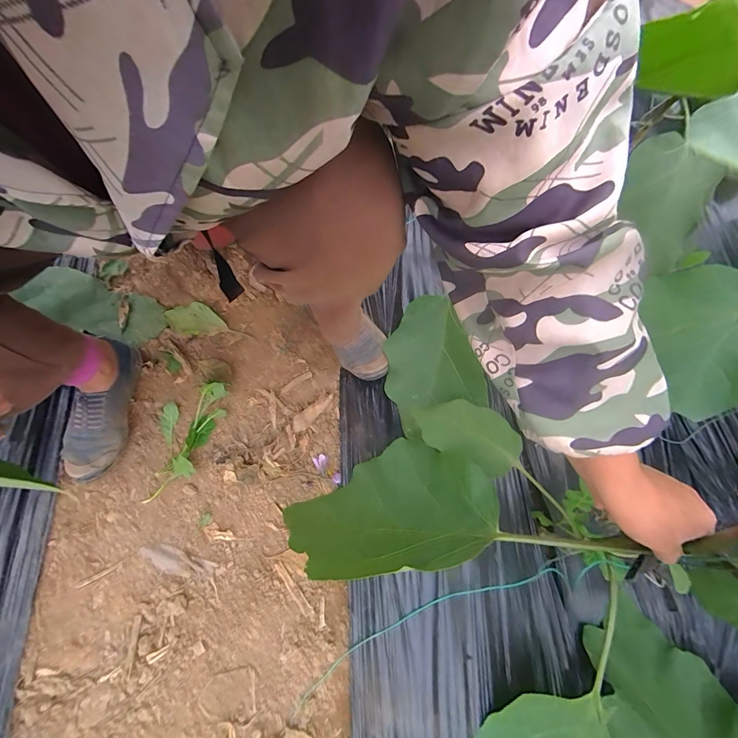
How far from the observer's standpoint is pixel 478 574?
1.511ft

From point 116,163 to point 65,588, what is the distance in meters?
0.65

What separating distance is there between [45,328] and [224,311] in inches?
11.84

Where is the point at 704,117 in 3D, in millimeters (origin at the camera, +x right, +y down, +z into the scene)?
(187, -140, 191)

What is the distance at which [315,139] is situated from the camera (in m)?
0.16

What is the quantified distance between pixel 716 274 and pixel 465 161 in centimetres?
45.0

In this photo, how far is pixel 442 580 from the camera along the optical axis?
1.501 feet

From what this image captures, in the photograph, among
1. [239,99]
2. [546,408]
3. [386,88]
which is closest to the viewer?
[239,99]

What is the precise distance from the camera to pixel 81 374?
0.51 meters

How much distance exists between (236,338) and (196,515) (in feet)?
1.06

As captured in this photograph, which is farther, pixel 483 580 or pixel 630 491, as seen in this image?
pixel 483 580

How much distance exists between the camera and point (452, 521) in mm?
376

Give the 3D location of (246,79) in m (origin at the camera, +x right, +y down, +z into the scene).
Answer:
(-0.050, -0.117, 0.136)

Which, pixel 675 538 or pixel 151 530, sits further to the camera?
pixel 151 530

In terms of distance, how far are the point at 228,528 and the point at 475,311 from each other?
513mm

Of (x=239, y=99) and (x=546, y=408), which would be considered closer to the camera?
(x=239, y=99)

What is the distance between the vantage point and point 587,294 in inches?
9.29

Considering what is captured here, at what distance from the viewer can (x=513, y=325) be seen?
0.26 m

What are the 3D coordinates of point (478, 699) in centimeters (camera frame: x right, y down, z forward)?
(13.7, 41.6, 41.6)

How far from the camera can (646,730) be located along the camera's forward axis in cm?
44.5

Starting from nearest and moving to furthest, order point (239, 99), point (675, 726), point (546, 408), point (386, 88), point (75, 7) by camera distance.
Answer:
point (75, 7), point (239, 99), point (386, 88), point (546, 408), point (675, 726)

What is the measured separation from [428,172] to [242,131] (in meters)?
0.11

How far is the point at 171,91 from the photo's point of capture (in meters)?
0.13
